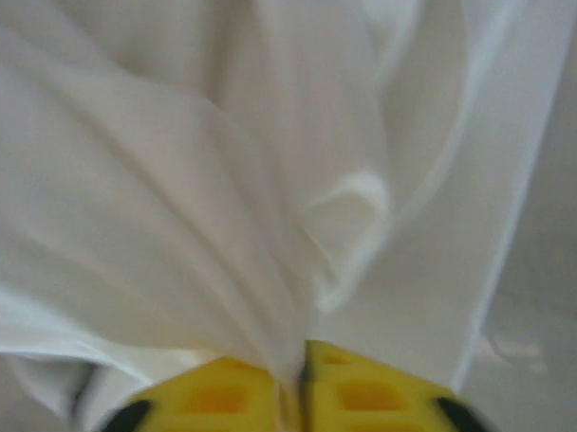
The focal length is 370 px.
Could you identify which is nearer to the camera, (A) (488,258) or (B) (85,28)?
(A) (488,258)

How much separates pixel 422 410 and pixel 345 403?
0.016m

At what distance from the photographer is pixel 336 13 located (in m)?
0.107

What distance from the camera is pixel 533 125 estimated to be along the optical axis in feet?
0.314

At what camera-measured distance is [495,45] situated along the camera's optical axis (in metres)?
0.096

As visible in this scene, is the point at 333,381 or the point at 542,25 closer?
the point at 333,381

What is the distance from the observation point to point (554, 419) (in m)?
0.107

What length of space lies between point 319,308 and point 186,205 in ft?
0.193

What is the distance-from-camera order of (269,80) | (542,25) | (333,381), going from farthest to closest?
(269,80), (542,25), (333,381)

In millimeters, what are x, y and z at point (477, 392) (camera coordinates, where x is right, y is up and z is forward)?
(60, -56, 116)

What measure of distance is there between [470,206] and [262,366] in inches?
2.89

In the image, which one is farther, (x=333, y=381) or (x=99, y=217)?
(x=99, y=217)

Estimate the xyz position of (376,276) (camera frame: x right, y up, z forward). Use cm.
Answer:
(2.9, -2.0, 12.5)

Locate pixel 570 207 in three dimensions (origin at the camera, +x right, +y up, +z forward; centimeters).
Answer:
(7.2, 0.2, 9.5)

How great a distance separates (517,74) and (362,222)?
2.23 inches

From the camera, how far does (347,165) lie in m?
0.113

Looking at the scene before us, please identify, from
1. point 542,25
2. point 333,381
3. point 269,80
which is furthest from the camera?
point 269,80

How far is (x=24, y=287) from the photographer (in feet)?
0.403

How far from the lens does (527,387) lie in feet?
0.357

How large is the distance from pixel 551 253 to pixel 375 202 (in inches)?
1.92

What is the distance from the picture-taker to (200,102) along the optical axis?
4.69 inches

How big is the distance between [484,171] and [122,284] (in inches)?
4.43

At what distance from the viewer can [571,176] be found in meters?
0.094
